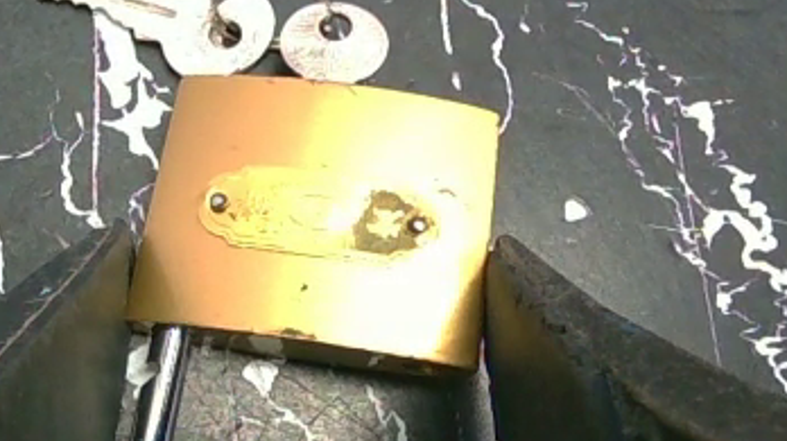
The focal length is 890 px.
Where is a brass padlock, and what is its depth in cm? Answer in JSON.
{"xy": [320, 220], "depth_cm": 14.2}
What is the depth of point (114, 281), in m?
0.136
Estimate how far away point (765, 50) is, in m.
0.188
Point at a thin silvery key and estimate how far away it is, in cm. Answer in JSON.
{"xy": [204, 44], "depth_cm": 16.7}
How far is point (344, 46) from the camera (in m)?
0.167
